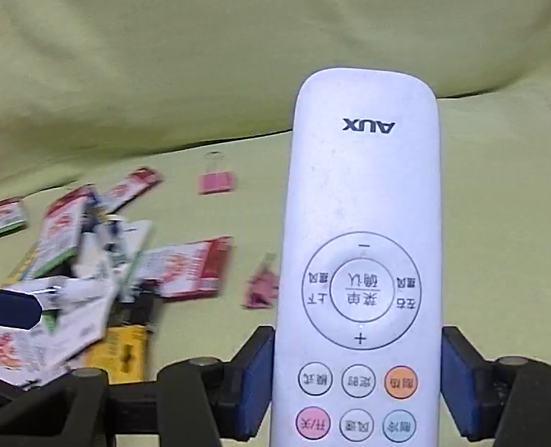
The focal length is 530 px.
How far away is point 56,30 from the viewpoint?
67.8 centimetres

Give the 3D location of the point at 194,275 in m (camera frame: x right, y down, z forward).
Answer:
(-0.077, 0.049, 0.502)

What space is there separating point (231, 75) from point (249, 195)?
0.652ft

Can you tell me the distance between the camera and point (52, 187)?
0.815 meters

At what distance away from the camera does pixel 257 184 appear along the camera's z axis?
0.650 m

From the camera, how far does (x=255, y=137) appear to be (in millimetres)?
777

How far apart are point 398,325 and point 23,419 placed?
0.078 m

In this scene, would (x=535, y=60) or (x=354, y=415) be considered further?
(x=535, y=60)

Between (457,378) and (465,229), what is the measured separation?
40.9 centimetres

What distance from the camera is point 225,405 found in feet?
0.303

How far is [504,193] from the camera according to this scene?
524mm

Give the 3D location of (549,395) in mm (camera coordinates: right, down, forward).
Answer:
(43, 28, 75)

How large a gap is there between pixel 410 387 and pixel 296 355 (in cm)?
2.6

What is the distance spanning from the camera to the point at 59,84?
0.713 meters

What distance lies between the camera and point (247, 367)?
0.103 m

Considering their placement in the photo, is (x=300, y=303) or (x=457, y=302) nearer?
(x=300, y=303)

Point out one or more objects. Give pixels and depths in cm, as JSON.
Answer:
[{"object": "white remote", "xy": [362, 265], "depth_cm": 11.6}]
